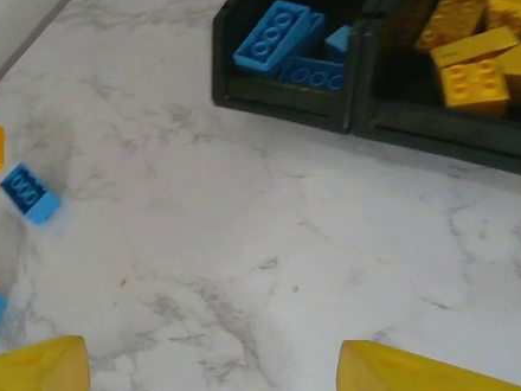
Query: To turn away from the stray blue lego @ 30,196, should the wrist camera pan right or left?
Result: Right.
Query: Someone meant to say 'the right one' of the stray blue lego @ 30,196 and the blue brick @ 283,27, as the camera sees them, but said 'the left one' by mistake. Which did they intend, the stray blue lego @ 30,196 or the blue brick @ 283,27?
Result: The blue brick.
Query: Ranking the objects by how close they appear to the image's bottom edge, closest first, does the blue brick @ 283,27 rank above the stray blue lego @ 30,196?
Result: No.
